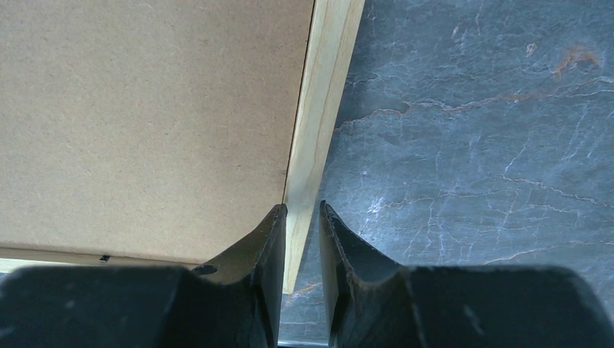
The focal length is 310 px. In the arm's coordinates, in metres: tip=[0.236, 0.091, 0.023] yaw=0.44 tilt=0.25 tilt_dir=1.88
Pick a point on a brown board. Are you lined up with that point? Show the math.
Brown board: pixel (150, 86)
Going straight down, the gripper lands at: (301, 199)
Gap right in the picture ~ -0.059 m
Gap up in the picture ~ 0.058 m
Picture right, in the arm's axes = (cos(yaw), sin(yaw)) = (cos(0.44), sin(0.44)) = (0.905, 0.426)
Picture up, in the arm's axes = (-sin(yaw), cos(yaw)) = (-0.426, 0.905)
Move = gap right * picture right + gap up * picture up = -0.059 * (0.905, 0.426) + 0.058 * (-0.426, 0.905) = (-0.078, 0.027) m
Target = tip + move = (0.236, 0.091) + (-0.078, 0.027) = (0.158, 0.118) m
Distance to move = sqrt((-0.078)**2 + 0.027**2) = 0.083 m
Lined up (within 0.02 m)? 0.083 >= 0.02, so no
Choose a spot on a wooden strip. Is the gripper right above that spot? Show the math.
Wooden strip: pixel (335, 21)
Going straight down, the gripper lands at: (301, 199)
Gap right in the picture ~ 0.012 m
Gap up in the picture ~ 0.080 m
Picture right, in the arm's axes = (cos(yaw), sin(yaw)) = (cos(0.44), sin(0.44)) = (0.905, 0.426)
Picture up, in the arm's axes = (-sin(yaw), cos(yaw)) = (-0.426, 0.905)
Move = gap right * picture right + gap up * picture up = 0.012 * (0.905, 0.426) + 0.080 * (-0.426, 0.905) = (-0.023, 0.078) m
Target = tip + move = (0.236, 0.091) + (-0.023, 0.078) = (0.213, 0.169) m
Distance to move = sqrt((-0.023)**2 + 0.078**2) = 0.081 m
Lined up (within 0.02 m)? 0.081 >= 0.02, so no
